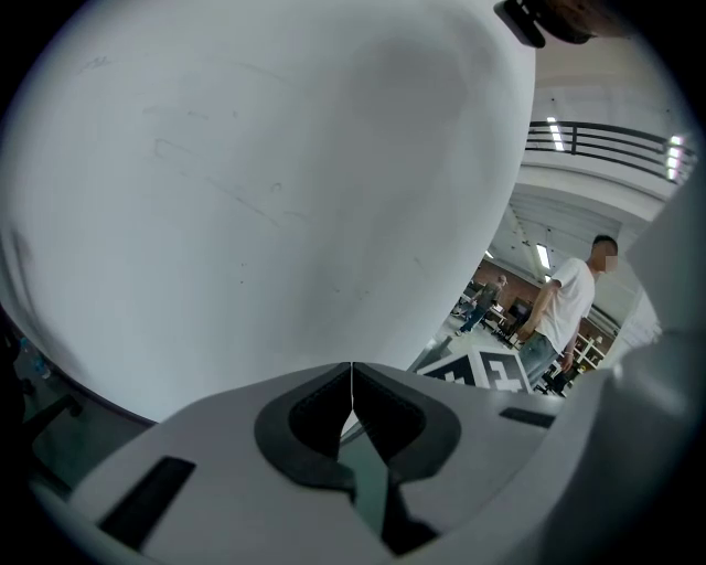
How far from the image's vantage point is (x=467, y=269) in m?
0.317

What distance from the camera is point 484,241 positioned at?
0.984 ft

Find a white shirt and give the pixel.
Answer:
[568, 298]
